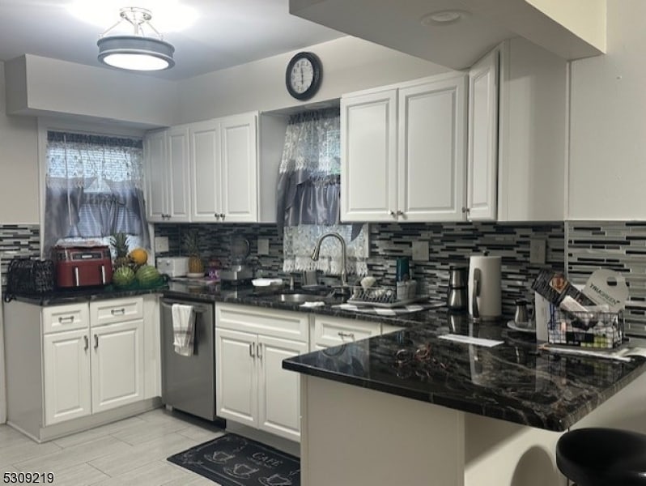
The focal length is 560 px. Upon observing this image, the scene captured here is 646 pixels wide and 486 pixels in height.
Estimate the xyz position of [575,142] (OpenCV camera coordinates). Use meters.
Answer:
(1.01, -0.40, 2.22)

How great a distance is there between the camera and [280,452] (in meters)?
3.35

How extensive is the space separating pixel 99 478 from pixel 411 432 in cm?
216

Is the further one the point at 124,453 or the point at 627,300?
the point at 124,453

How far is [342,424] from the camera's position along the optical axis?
183 cm

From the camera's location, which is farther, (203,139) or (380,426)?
(203,139)

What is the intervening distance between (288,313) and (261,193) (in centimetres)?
102

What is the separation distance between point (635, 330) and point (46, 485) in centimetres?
294

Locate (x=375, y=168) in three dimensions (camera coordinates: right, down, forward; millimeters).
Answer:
(296, -425, 3162)

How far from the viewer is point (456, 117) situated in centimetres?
281

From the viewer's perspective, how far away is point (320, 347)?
3.07 meters

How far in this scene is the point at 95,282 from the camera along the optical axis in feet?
13.2

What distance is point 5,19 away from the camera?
308cm

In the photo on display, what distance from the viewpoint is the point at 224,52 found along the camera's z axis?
374 centimetres

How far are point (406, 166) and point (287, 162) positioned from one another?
117cm

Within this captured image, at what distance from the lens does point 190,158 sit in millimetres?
4305

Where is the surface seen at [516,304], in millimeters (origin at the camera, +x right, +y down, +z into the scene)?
(898, 288, 2594)

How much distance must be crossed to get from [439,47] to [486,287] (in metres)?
1.15

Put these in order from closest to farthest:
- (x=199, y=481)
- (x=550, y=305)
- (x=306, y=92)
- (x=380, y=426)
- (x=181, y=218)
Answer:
1. (x=380, y=426)
2. (x=550, y=305)
3. (x=199, y=481)
4. (x=306, y=92)
5. (x=181, y=218)

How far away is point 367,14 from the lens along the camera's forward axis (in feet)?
6.16

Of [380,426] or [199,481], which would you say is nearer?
[380,426]

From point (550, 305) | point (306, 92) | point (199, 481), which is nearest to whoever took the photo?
point (550, 305)

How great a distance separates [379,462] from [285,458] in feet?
5.60
